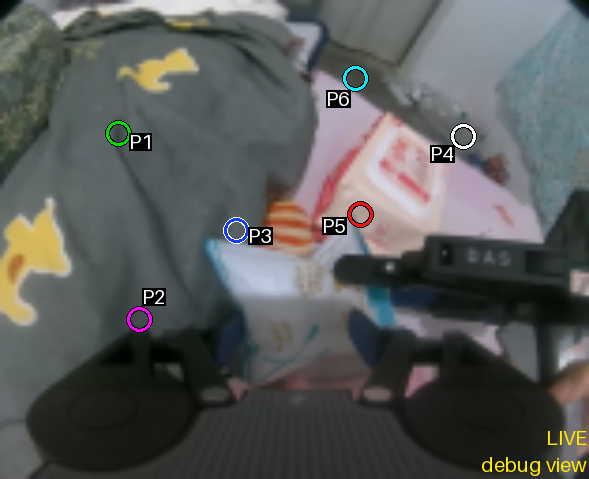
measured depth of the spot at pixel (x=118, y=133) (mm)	136
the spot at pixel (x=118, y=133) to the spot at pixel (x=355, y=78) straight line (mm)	1611
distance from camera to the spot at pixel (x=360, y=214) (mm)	224
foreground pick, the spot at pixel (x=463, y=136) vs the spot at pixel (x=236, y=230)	spot at pixel (x=236, y=230)
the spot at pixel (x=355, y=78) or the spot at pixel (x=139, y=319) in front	spot at pixel (x=139, y=319)
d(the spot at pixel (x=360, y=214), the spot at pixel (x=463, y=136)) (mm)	1540
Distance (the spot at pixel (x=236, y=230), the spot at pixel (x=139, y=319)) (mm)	84
